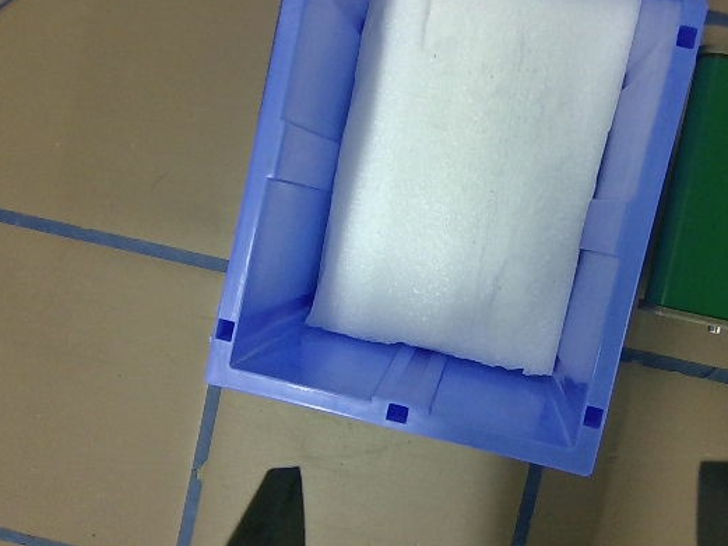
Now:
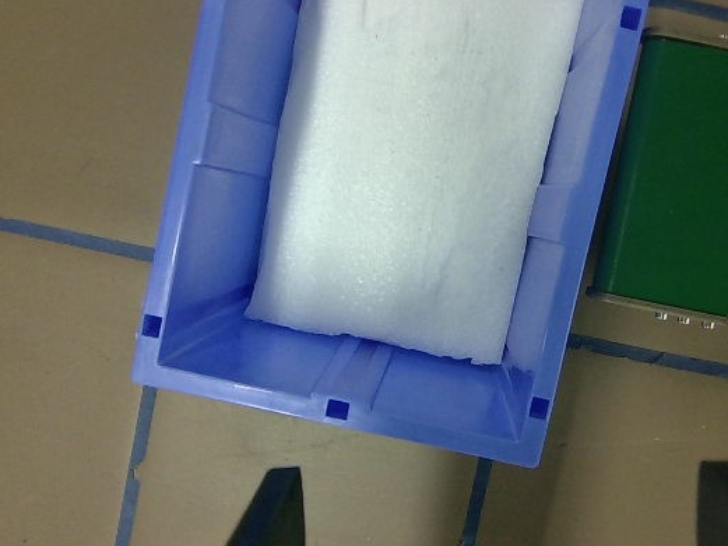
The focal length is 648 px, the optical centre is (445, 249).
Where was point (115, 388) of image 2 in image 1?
[181, 391]
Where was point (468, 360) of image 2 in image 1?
[520, 371]
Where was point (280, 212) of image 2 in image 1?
[340, 224]
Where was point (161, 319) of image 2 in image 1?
[234, 323]
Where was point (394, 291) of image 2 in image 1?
[449, 301]
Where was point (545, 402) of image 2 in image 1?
[599, 411]
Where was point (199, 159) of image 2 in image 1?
[271, 174]
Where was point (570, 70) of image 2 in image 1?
[624, 87]
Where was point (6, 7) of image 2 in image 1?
[90, 32]
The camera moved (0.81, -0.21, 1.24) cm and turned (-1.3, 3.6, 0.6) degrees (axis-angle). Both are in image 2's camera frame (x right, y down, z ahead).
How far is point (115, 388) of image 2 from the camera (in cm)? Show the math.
Match in image 1: (181, 391)
Lens distortion: small
Corrected for the turn = (181, 391) rotated by (1.3, -3.6, -0.6) degrees = (135, 382)
Shift in x = 135 - 115 = 20 px
Pixels from centre = 135 - 445 = -310 px
Depth = (focal length × move right - pixels from centre × move ahead) / shift = (648 × 0.81 - (-310) × 1.24) / 20 = (524.88 - (-384.4)) / 20 = 909.28 / 20 = 45.5 cm
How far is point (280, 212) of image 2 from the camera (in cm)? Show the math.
Match in image 1: (340, 224)
Lens distortion: small
Corrected for the turn = (340, 224) rotated by (1.3, -3.6, -0.6) degrees = (297, 210)
Shift in x = 297 - 280 = 17 px
Pixels from centre = 297 - 445 = -148 px
Depth = (focal length × move right - pixels from centre × move ahead) / shift = (648 × 0.81 - (-148) × 1.24) / 17 = (524.88 - (-183.52)) / 17 = 708.4 / 17 = 41.7 cm
